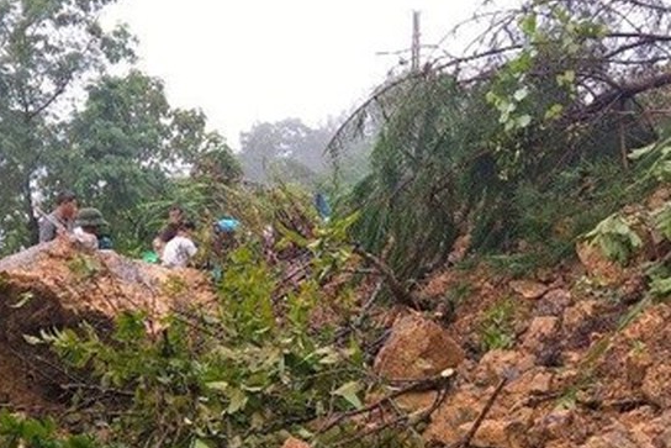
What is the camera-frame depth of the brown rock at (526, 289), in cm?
397.1
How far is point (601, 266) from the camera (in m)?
3.587
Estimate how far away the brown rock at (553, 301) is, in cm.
368.6
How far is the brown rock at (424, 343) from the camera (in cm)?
333.2
